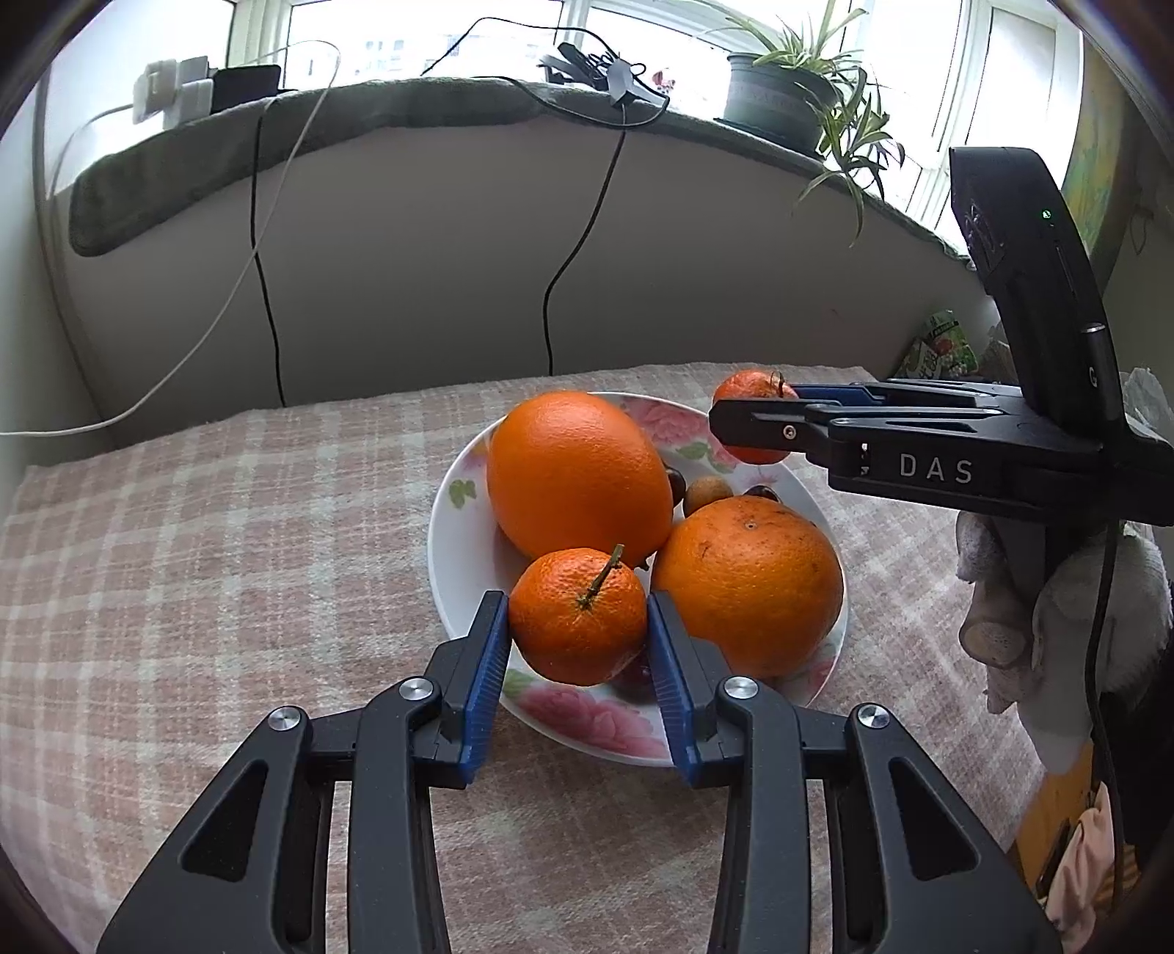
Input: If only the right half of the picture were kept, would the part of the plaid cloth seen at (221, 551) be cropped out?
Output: yes
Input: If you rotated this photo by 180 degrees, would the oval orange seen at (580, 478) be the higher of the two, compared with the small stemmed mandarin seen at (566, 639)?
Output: no
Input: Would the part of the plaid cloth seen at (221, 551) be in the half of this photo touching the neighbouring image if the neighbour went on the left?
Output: yes
